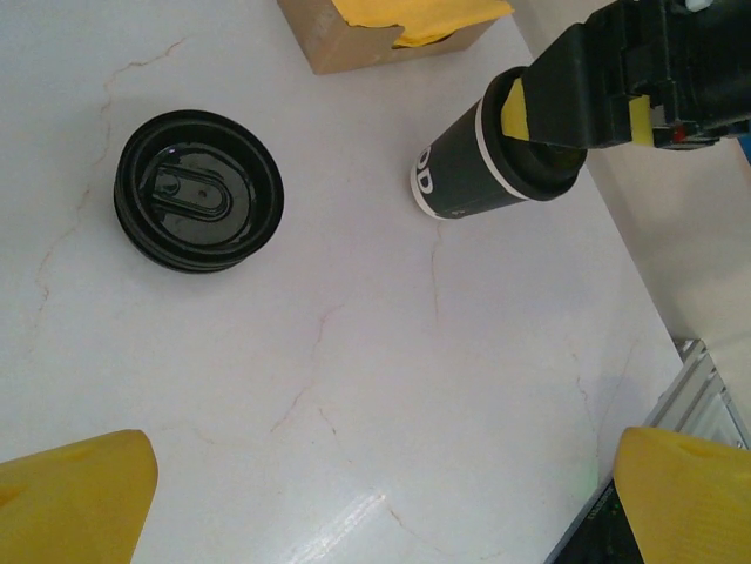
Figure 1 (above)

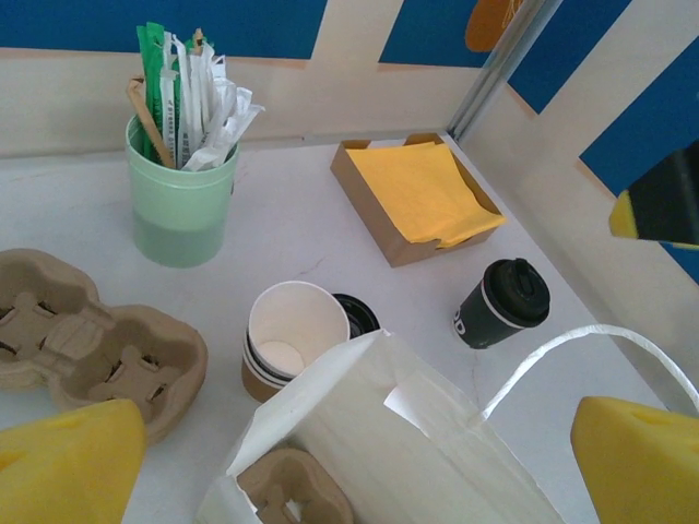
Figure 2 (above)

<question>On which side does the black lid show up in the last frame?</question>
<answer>right</answer>
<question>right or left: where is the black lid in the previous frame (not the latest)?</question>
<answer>left</answer>
